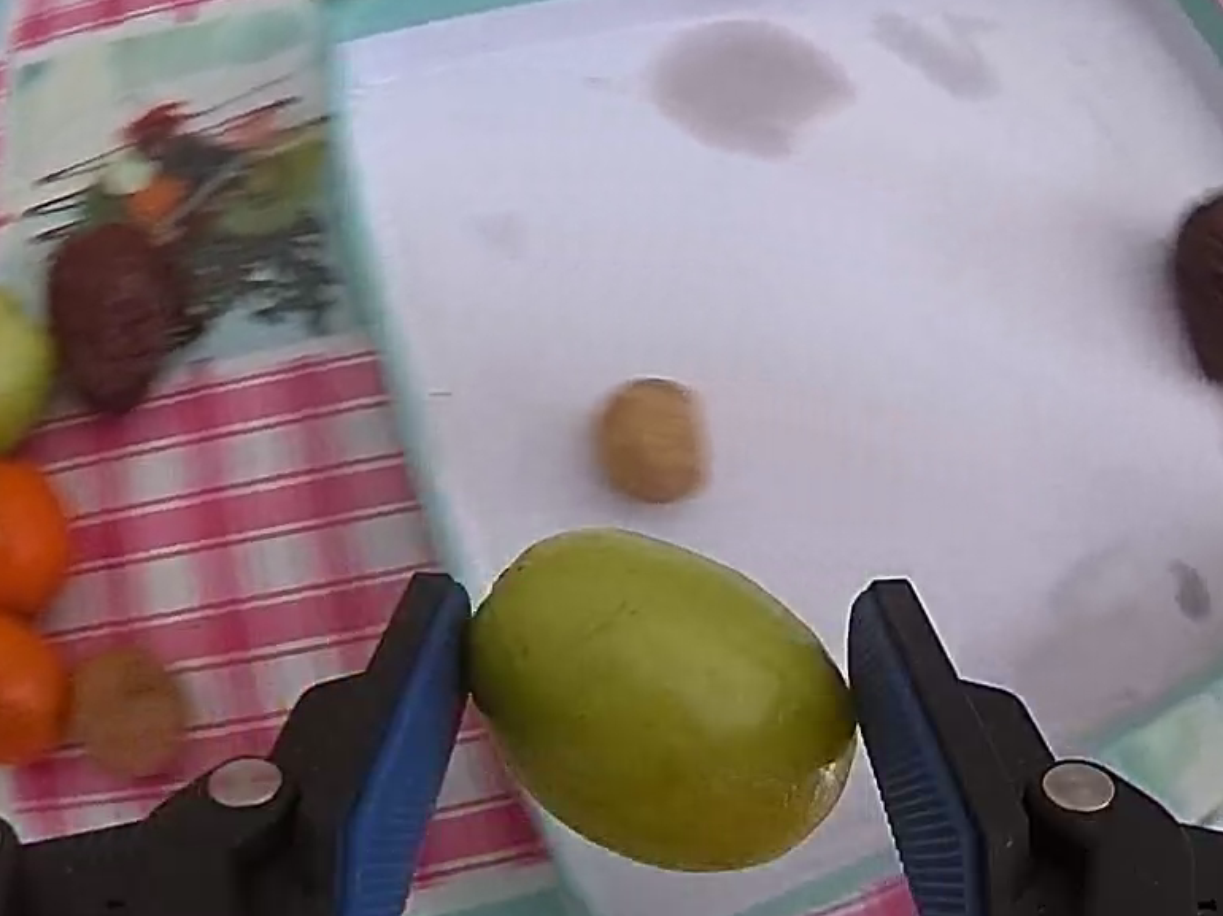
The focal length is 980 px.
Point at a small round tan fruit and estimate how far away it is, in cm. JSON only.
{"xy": [653, 423], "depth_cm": 20.0}
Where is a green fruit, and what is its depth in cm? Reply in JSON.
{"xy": [653, 694], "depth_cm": 10.2}
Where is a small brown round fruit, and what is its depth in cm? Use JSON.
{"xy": [124, 702], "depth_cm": 16.1}
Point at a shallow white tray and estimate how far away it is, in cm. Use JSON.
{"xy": [866, 186], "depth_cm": 26.2}
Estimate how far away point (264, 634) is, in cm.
19.2
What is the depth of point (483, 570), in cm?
20.2
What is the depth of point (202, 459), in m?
0.21
